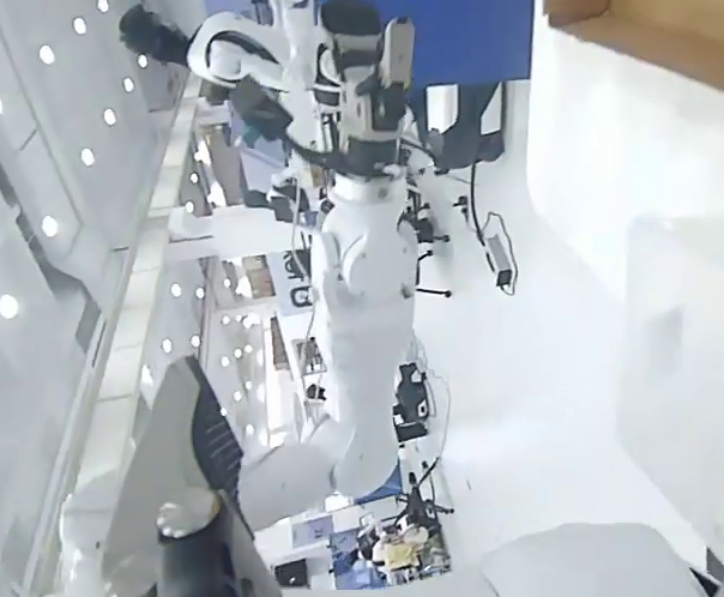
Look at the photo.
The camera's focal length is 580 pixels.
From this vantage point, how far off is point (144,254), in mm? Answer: around 6540 mm
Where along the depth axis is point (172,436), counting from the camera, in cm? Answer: around 10.4 cm
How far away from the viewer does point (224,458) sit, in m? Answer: around 0.107 m
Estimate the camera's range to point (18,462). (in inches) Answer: around 200.7 in
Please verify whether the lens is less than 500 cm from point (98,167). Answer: no
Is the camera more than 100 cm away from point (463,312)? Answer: yes
